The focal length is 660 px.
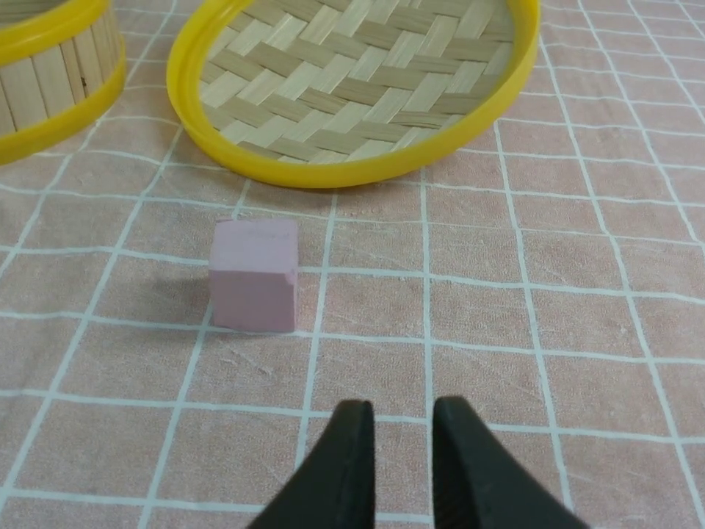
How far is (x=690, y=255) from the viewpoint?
1.110 ft

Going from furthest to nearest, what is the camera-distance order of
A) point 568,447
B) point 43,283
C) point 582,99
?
point 582,99, point 43,283, point 568,447

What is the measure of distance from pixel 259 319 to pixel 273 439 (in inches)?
2.16

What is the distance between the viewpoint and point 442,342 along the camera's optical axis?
288mm

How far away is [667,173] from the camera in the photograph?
1.291 feet

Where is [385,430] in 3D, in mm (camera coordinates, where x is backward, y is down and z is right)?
(-254, 63, 13)

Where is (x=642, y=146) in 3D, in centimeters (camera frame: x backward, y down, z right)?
(-41.6, -7.4, 18.2)

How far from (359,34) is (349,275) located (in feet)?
0.671

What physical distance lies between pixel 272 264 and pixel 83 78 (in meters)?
0.203

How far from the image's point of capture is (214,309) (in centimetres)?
28.1

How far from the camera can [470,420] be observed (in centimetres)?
10.4

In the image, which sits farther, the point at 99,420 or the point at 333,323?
the point at 333,323

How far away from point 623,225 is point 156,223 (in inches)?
9.61

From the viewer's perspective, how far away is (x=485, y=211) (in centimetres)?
35.9

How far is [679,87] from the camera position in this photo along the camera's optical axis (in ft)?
1.565

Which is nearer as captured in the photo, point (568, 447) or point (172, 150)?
point (568, 447)

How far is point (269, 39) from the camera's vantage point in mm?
456

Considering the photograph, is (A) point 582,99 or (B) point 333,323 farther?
(A) point 582,99

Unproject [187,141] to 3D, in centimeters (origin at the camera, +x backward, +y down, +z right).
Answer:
(-39.5, -7.2, -9.6)

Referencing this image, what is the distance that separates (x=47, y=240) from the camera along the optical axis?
12.80 inches

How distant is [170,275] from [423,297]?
0.386 ft

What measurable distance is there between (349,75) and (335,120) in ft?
0.151

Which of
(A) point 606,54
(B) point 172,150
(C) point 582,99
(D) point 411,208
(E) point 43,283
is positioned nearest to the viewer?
(E) point 43,283
